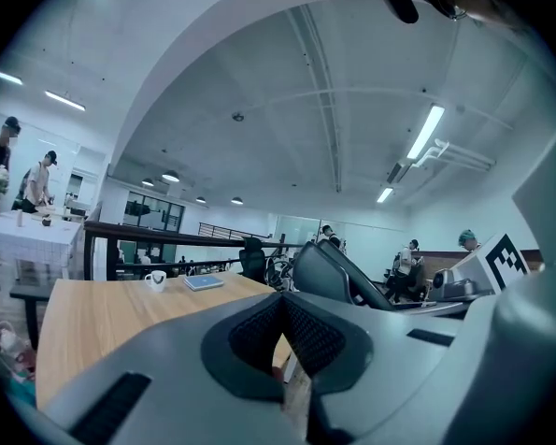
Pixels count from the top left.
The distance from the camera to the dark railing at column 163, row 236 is 0.77 m.
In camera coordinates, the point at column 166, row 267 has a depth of 0.82 m.
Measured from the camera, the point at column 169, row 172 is 3.06 m away.
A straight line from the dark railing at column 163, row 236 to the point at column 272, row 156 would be 3.56 m long.
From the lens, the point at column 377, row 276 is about 4.60 m away.
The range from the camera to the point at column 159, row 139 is 2.80 m.
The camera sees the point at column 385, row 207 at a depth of 4.69 m.
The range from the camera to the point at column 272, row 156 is 3.72 m.
